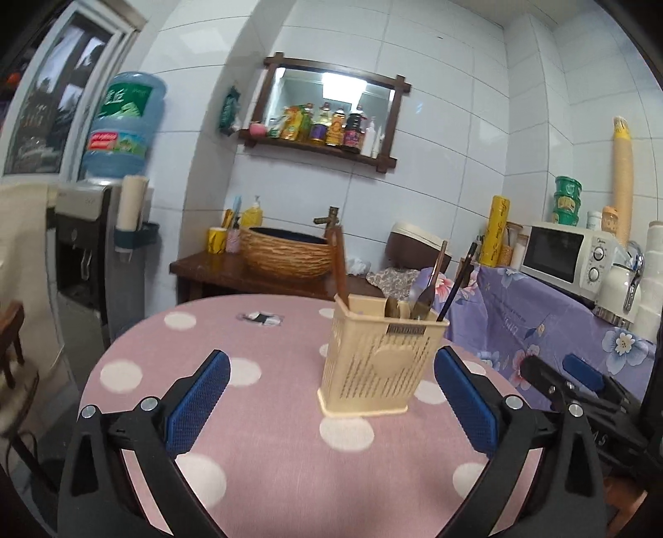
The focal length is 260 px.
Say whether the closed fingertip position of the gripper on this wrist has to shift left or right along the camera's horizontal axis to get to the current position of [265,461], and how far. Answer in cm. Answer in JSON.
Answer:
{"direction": "left", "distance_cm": 7.1}

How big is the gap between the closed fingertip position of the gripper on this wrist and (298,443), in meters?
0.20

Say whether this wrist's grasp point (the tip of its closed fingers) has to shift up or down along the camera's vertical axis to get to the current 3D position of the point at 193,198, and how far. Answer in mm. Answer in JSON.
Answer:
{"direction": "up", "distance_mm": 337}

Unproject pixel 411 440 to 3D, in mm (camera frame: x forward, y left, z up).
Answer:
(278, -106, -219)

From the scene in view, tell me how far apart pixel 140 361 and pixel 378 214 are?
115.8 centimetres

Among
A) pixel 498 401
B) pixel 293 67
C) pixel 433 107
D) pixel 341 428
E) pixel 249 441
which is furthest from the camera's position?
pixel 433 107

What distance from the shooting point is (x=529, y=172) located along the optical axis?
3.145ft

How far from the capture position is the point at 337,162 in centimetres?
115.1

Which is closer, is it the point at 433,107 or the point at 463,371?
the point at 463,371

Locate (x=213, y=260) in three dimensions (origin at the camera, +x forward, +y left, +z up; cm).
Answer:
(92.3, 46.9, 6.7)

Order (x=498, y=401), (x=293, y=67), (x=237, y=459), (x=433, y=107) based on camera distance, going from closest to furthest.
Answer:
(x=498, y=401) → (x=237, y=459) → (x=293, y=67) → (x=433, y=107)

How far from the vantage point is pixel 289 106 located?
1.08m

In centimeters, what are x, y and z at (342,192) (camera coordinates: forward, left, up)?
(118.9, -4.9, 41.6)

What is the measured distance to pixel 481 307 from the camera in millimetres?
907

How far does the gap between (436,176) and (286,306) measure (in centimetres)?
104.5

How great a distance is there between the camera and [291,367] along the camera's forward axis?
0.40 m

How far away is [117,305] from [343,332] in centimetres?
86.7

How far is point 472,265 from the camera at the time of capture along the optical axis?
1.19 metres

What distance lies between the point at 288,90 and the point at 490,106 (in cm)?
120.6

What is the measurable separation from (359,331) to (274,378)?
17.9cm

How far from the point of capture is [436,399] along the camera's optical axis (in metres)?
0.37

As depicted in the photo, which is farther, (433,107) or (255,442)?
(433,107)

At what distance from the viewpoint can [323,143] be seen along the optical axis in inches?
41.36

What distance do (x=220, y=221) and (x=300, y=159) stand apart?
0.50 metres

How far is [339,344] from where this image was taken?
28.8 cm

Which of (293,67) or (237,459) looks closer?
(237,459)

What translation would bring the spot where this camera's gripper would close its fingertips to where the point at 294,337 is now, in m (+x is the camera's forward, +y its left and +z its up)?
(0.372, 0.077, -0.088)
